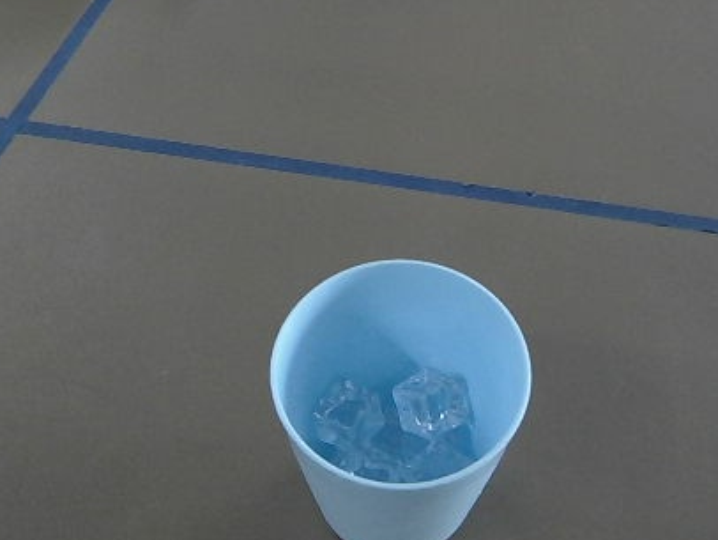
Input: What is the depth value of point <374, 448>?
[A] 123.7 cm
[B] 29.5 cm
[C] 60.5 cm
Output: [B] 29.5 cm
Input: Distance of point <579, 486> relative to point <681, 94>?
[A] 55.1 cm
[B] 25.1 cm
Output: [B] 25.1 cm
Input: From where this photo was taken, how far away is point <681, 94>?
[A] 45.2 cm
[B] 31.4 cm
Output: [A] 45.2 cm
